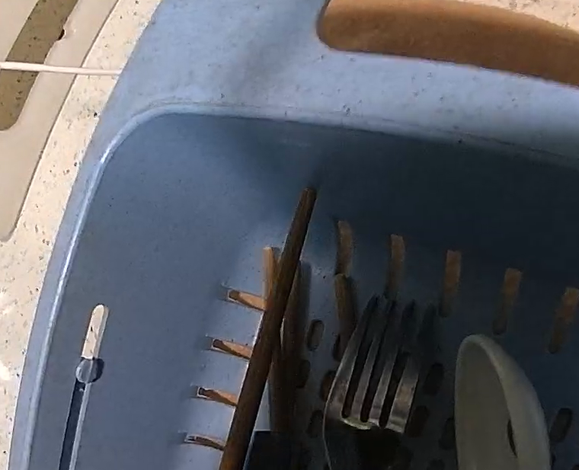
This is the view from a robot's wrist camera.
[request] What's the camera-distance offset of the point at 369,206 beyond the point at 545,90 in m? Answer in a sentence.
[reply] That's about 0.055 meters.
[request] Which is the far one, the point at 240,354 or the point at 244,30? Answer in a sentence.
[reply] It would be the point at 240,354.
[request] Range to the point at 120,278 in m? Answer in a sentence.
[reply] I'd say 0.120 meters.
